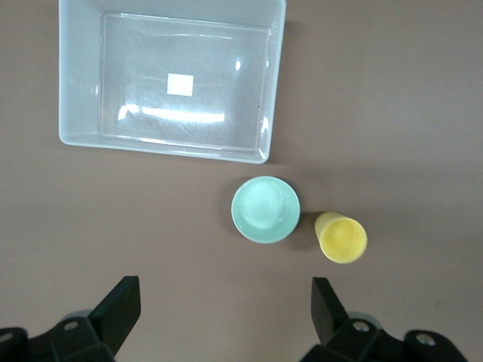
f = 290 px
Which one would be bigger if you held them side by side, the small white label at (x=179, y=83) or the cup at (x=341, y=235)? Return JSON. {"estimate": "cup"}
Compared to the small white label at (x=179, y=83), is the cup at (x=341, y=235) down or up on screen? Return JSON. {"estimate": "down"}
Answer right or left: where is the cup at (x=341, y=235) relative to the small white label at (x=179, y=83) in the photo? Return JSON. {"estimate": "right"}
